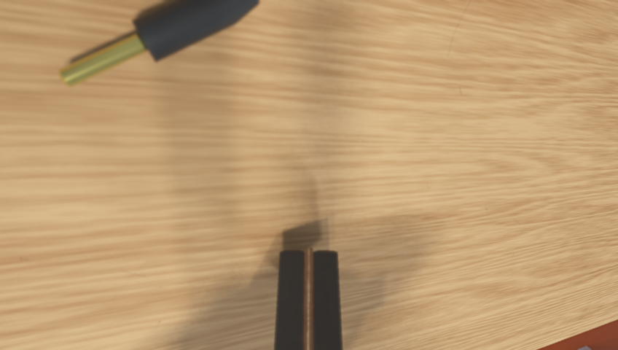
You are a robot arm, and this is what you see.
proximity winner point (554, 217) vs point (240, 186): Point (240, 186).
camera range to the plug at (162, 34): 8.4 centimeters.
lens-to-point (230, 201) distance: 11.8 centimeters.
point (304, 111) vs point (549, 220) closest: Point (304, 111).
